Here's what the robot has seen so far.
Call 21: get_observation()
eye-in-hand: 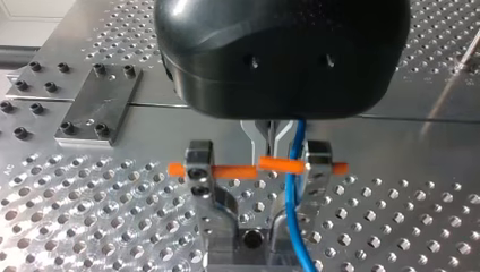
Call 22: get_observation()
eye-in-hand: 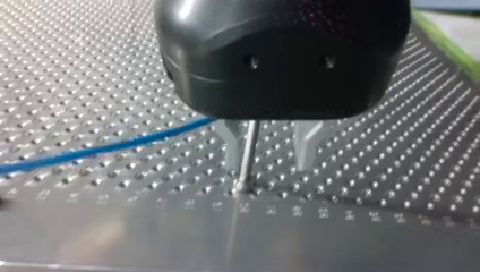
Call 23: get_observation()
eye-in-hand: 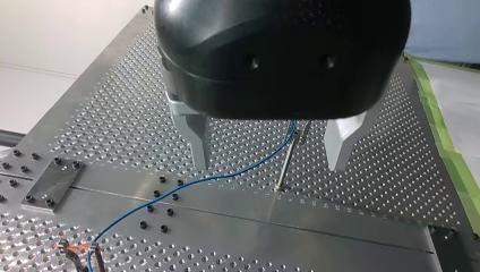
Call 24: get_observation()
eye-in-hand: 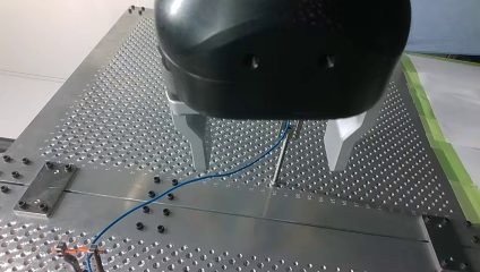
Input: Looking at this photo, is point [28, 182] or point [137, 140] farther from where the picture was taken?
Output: point [137, 140]
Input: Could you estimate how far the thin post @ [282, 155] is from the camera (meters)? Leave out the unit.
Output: 0.551
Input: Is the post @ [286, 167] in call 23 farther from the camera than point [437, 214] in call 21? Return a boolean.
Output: true
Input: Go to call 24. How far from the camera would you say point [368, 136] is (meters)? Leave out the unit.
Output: 0.726
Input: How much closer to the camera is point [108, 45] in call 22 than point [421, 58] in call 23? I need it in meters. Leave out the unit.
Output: 0.636
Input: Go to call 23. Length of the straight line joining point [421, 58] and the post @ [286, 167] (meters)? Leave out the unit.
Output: 0.767
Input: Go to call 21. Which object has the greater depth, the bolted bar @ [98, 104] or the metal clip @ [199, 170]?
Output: bolted bar
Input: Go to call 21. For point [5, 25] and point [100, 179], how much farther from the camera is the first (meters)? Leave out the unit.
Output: 1.386
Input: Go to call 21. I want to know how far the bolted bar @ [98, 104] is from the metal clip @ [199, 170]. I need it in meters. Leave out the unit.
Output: 0.278
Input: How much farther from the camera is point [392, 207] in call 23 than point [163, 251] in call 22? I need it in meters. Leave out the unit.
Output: 0.379
